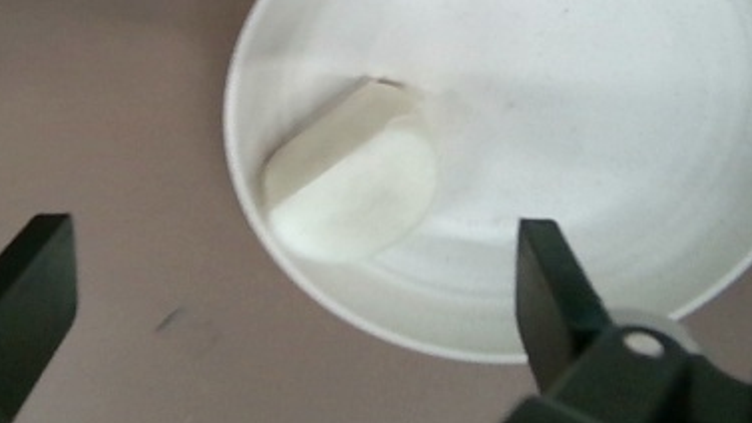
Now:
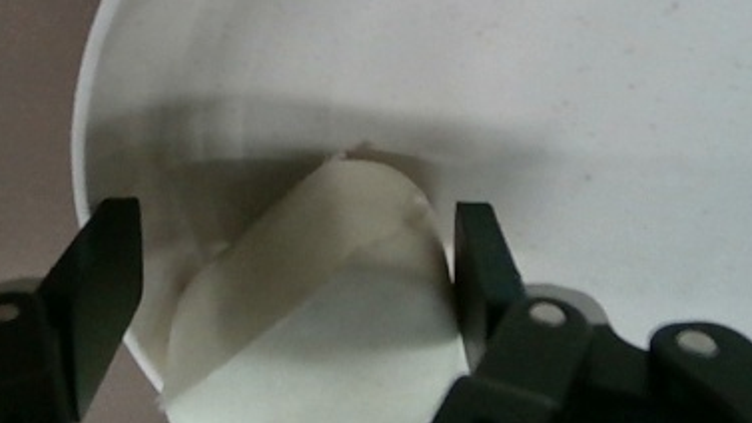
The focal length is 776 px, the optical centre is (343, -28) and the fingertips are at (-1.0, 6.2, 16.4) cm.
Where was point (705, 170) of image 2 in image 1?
[574, 104]
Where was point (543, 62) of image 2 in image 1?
[493, 36]
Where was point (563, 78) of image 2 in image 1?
[503, 46]
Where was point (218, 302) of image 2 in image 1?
[307, 154]
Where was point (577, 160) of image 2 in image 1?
[506, 94]
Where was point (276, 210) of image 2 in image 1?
[336, 109]
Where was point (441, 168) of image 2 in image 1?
[429, 93]
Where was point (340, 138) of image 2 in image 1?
[373, 71]
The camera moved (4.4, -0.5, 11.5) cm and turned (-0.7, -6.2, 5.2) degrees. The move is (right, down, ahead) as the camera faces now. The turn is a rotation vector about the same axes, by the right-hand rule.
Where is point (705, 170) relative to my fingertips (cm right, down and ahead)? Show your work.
Same point in image 1: (574, 104)
Lens distortion: small
Without the rotation = (574, 104) rotated by (0.7, 6.2, -5.2) degrees = (679, 73)
Parallax in y = 73 - 170 = -97 px
Pixels from centre = 73 - (-28) = 101 px
Depth = (focal length * move down - pixels from centre * move ahead) / parallax = (776 * (-0.5) - 101 * 11.5) / (-97) = (-388 - 1161.5) / (-97) = -1549.5 / (-97) = 16.0 cm
Right of the camera = (x - centre x) * depth / focal length = (705 - 343) * 16.0 / 776 = 7.5 cm
Down from the camera = (y - centre y) * depth / focal length = (170 - (-28)) * 16.0 / 776 = 4.1 cm
From the fingertips = (right, down, depth) - fingertips = (7.5, 4.1, 16.0) - (-1.0, 6.2, 16.4) = (8.5, -2.1, -0.4) cm
Would closing now pinch that exact spot? no
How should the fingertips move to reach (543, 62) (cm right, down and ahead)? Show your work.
Same point in image 1: (493, 36)
Lens distortion: small
Without the rotation = (493, 36) rotated by (0.7, 6.2, -5.2) degrees = (587, 10)
Parallax in y = 10 - 62 = -52 px
Pixels from centre = 10 - (-28) = 38 px
Depth = (focal length * move down - pixels from centre * move ahead) / parallax = (776 * (-0.5) - 38 * 11.5) / (-52) = (-388 - 437) / (-52) = -825 / (-52) = 15.9 cm
Right of the camera = (x - centre x) * depth / focal length = (543 - 343) * 15.9 / 776 = 4.1 cm
Down from the camera = (y - centre y) * depth / focal length = (62 - (-28)) * 15.9 / 776 = 1.8 cm
From the fingertips = (right, down, depth) - fingertips = (4.1, 1.8, 15.9) - (-1.0, 6.2, 16.4) = (5.1, -4.4, -0.5) cm
Would closing now pinch that exact spot? no
